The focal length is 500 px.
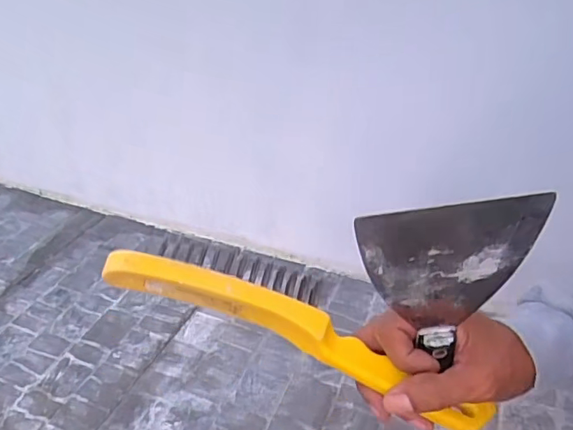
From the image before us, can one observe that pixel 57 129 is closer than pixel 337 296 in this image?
No

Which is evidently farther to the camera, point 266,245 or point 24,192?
point 24,192

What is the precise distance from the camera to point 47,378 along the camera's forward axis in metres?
0.64

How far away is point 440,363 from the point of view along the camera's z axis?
326mm

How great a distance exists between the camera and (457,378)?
0.31 m

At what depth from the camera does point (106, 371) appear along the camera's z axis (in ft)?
2.12

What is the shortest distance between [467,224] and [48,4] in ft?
2.36

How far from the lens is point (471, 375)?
30.7 centimetres

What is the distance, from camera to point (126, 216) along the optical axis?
37.51 inches

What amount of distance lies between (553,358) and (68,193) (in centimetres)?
90.4

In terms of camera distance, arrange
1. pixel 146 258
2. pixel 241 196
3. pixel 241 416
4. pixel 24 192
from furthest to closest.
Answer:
pixel 24 192 → pixel 241 196 → pixel 241 416 → pixel 146 258

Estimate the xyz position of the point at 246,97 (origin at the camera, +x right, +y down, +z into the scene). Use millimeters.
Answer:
(-56, -161, 686)

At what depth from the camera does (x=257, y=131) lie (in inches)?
28.92

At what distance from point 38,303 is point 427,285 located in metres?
0.66

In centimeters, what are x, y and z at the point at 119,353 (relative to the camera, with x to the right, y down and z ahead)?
(-22.9, 18.9, 67.3)

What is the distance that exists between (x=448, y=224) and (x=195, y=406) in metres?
0.45

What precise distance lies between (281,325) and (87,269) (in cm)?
60.0

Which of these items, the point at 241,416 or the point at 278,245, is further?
the point at 278,245

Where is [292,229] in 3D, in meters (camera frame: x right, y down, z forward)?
(0.009, 0.025, 0.830)

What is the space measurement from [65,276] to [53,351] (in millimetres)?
167

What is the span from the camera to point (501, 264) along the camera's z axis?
0.947 feet

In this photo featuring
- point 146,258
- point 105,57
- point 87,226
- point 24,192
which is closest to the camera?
point 146,258

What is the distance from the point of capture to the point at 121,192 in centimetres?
91.9
